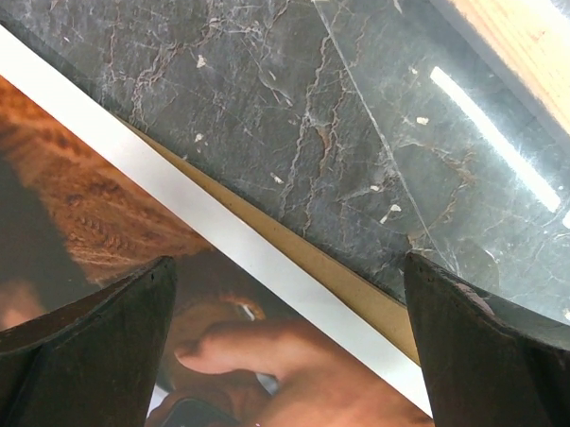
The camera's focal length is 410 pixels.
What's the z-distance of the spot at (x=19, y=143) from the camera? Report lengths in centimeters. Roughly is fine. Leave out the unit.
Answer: 16
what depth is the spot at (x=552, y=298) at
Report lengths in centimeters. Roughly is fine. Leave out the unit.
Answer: 14
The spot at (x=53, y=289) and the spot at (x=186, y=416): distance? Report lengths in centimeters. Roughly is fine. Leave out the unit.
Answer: 9
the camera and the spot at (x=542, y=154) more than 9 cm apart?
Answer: Yes
